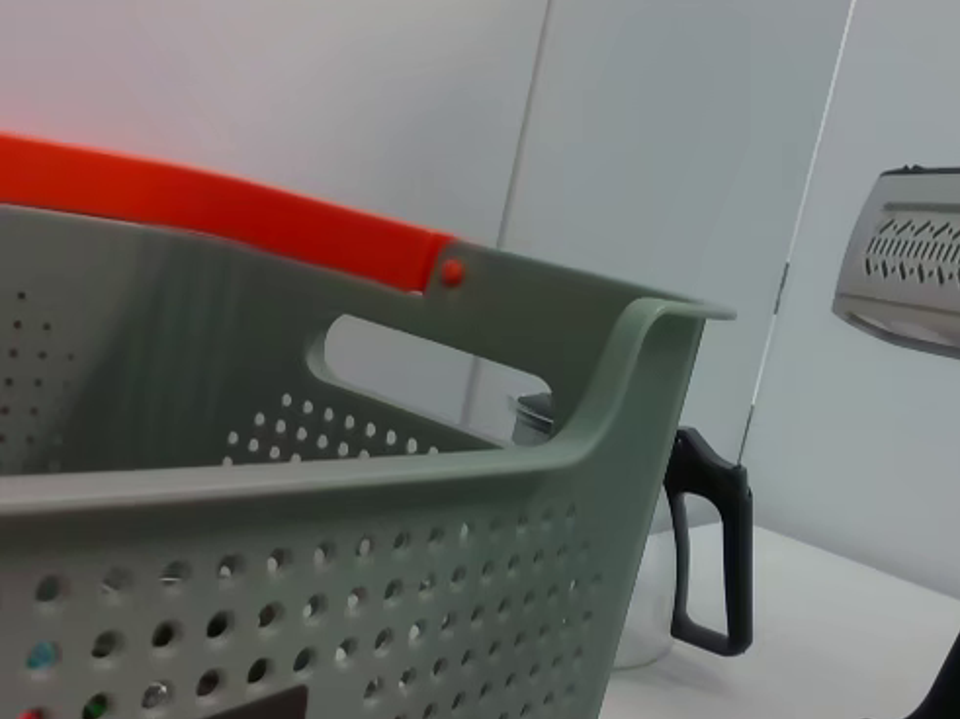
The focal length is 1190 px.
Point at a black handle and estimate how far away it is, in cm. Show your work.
Pixel: (700, 473)
Edges: (708, 446), (708, 649)
Span in the image = 649 - 446 = 203 px
True span: about 10.0 cm
Depth = focal length * true span / span in the image = 1190 * 10.0 / 203 = 58.6 cm
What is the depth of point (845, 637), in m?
0.72
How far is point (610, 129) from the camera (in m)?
0.68
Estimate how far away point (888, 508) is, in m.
0.91
